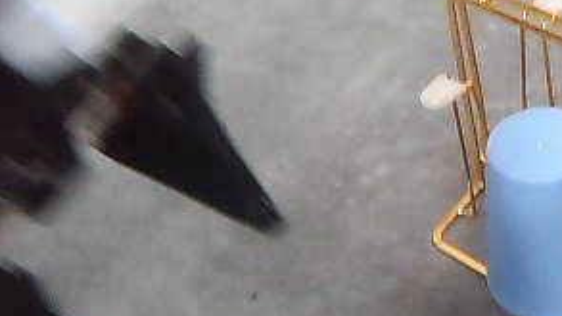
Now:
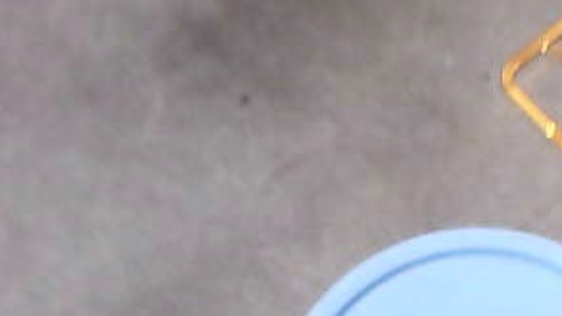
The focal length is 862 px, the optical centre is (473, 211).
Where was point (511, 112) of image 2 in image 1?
[444, 259]
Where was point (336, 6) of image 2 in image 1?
[311, 221]
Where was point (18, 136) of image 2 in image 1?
out of view
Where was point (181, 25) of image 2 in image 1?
[205, 259]
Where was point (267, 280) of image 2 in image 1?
out of view
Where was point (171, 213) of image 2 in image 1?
out of view
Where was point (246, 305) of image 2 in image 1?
out of view
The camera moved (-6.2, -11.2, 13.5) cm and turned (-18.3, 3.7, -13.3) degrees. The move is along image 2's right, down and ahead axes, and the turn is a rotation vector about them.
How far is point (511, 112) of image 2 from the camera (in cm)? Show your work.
Match in image 1: (444, 259)
Lens distortion: small
Without the rotation = (444, 259) rotated by (18.3, -3.7, 13.3) degrees = (408, -35)
Shift in y = -35 - 112 = -147 px
Pixels from centre = -35 - 211 = -246 px
Depth = (focal length × move down - pixels from centre × move ahead) / shift = (862 × (-11.2) - (-246) × 13.5) / (-147) = (-9654.4 - (-3321)) / (-147) = -6333.4 / (-147) = 43.1 cm
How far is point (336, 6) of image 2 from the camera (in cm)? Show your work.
Match in image 1: (311, 221)
Lens distortion: small
Without the rotation = (311, 221) rotated by (18.3, -3.7, 13.3) degrees = (277, -111)
Shift in y = -111 - 6 = -117 px
Pixels from centre = -111 - 211 = -322 px
Depth = (focal length × move down - pixels from centre × move ahead) / shift = (862 × (-11.2) - (-322) × 13.5) / (-117) = (-9654.4 - (-4347)) / (-117) = -5307.4 / (-117) = 45.4 cm
